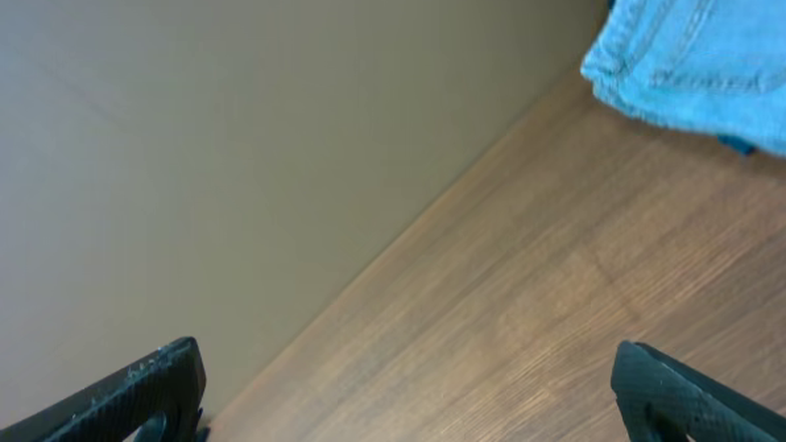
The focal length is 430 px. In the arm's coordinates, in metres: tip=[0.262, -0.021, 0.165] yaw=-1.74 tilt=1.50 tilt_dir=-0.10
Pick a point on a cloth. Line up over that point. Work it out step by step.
Cloth: at (714, 60)
Where the gripper would land: below the image
Offset right in the image ≈ 0.166 m
Offset up in the image ≈ 0.274 m
Image right, in the arm's axes = (cos(yaw), sin(yaw)) = (cos(-1.74), sin(-1.74)) = (-0.168, -0.986)
Image up, in the arm's axes = (-sin(yaw), cos(yaw)) = (0.986, -0.168)
Move = offset right × image right + offset up × image up = 0.166 × (-0.168, -0.986) + 0.274 × (0.986, -0.168) = (0.242, -0.210) m
Target = tip + move = (0.262, -0.021) + (0.242, -0.210) = (0.504, -0.231) m
Length of the move = √(0.242² + (-0.210)²) = 0.320 m
Lined up already (within 0.02 m)? 0.320 ≥ 0.02, so no
